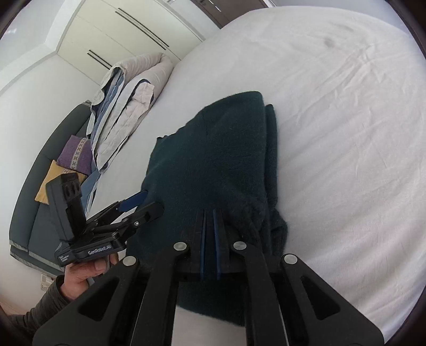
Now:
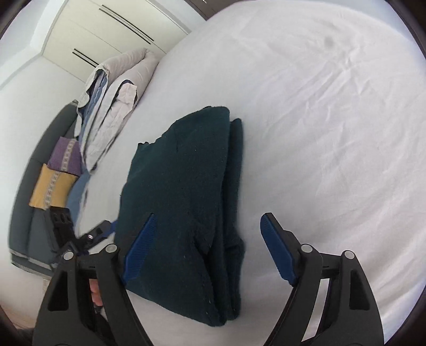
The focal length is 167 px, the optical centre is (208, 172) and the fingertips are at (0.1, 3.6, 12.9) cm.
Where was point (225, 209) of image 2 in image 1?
[267, 189]
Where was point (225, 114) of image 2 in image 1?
[259, 97]
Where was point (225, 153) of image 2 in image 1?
[263, 131]
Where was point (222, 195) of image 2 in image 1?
[264, 174]
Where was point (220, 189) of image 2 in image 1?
[262, 167]
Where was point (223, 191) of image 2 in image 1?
[265, 169]
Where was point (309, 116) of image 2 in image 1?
[339, 101]
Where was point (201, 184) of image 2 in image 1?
[238, 162]
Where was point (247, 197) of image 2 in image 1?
[286, 177]
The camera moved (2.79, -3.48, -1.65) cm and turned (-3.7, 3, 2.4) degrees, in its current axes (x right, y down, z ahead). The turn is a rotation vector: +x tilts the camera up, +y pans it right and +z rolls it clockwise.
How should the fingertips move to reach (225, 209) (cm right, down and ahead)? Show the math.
Same point in image 1: (267, 189)
Lens distortion: small
With the camera's turn undone = (267, 189) rotated by (3.7, -3, -2.4) degrees = (258, 176)
Parallax in x = 258 - 225 = 33 px
Pixels from centre = 258 - 208 = 50 px
Depth = (focal length · move right - pixels from centre · move ahead) / parallax = (167 · 2.79 - 50 · (-1.65)) / 33 = (465.93 - (-82.5)) / 33 = 548.43 / 33 = 16.6 cm
Right of the camera ≈ 1.8 cm
Down from the camera ≈ 3.8 cm
Offset = (right, down, depth) - fingertips = (1.8, 3.8, 16.6) - (0.1, 3.6, 12.9) = (1.7, 0.2, 3.7) cm
Would the fingertips close on that exact spot? no
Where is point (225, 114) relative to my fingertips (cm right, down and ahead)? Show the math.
Same point in image 1: (259, 97)
Lens distortion: too large to triangulate
Depth ≈ 21.6 cm
Right of the camera ≈ 2.4 cm
Down from the camera ≈ -7.9 cm
Offset = (right, down, depth) - fingertips = (2.4, -7.9, 21.6) - (0.1, 3.6, 12.9) = (2.3, -11.5, 8.7) cm
Would the fingertips close on that exact spot? no
